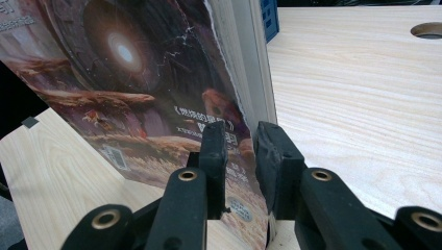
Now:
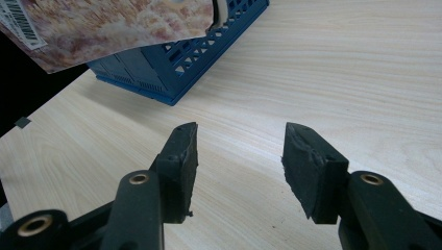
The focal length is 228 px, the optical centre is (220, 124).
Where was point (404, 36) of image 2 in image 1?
[404, 76]
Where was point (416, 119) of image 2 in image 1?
[413, 153]
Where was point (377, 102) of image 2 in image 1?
[379, 135]
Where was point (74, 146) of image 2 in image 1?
[83, 150]
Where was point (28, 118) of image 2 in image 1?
[36, 118]
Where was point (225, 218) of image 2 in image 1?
[235, 233]
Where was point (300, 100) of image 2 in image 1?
[307, 126]
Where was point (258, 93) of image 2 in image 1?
hidden
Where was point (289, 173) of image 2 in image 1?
on the gripper
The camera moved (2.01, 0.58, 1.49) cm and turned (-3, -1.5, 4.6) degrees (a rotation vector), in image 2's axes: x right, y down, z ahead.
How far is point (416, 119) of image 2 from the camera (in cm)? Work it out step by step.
In image 1: (413, 153)
Lens distortion: small
Without the rotation = (413, 153) rotated by (3, 1.5, -4.6) degrees = (424, 125)
Shift in x = 424 - 416 = 8 px, too small to triangulate
Depth ≈ 17.9 cm
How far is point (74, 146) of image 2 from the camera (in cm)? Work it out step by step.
In image 1: (83, 150)
Lens distortion: small
Without the rotation = (83, 150) rotated by (3, 1.5, -4.6) degrees = (94, 148)
Shift in x = 94 - 74 = 20 px
Pixels from centre = 94 - 220 = -126 px
Depth = (focal length * move right - pixels from centre * move ahead) / shift = (228 * 2.01 - (-126) * 1.49) / 20 = (458.28 - (-187.74)) / 20 = 646.02 / 20 = 32.3 cm
